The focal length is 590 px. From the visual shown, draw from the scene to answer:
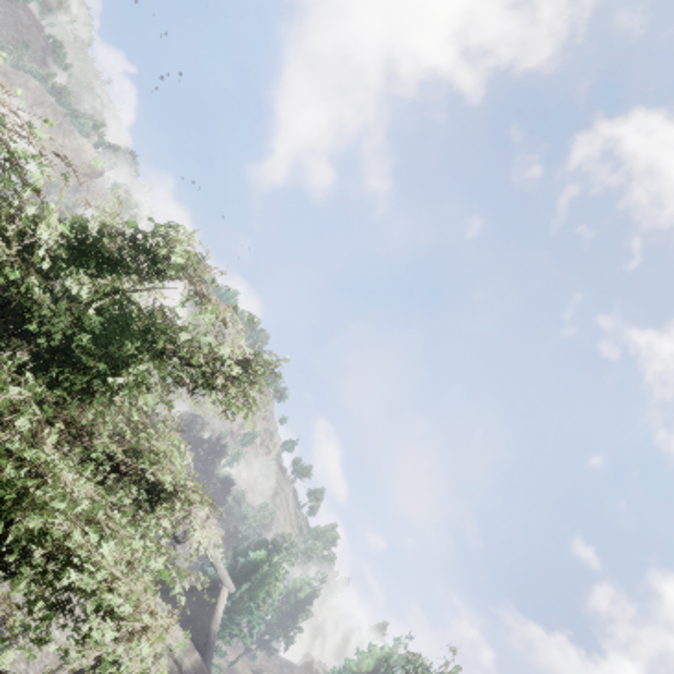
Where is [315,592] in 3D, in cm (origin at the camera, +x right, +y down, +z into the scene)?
(-173, 2670, 6459)

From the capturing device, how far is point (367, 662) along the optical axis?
39524 millimetres

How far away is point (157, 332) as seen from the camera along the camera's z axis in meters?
5.97

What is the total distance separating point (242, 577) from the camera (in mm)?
36843

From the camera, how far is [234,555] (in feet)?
152

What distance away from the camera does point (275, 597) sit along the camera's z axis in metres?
37.5

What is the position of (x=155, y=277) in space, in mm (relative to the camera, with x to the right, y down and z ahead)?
(-1710, -602, 5925)

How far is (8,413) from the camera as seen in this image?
5.07 m

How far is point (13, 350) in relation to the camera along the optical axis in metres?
6.46

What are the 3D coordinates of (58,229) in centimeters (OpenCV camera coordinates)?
(-212, -85, 481)

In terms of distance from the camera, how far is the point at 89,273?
6.17 m

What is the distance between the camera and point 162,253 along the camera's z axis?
5.54m

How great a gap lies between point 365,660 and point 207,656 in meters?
17.6
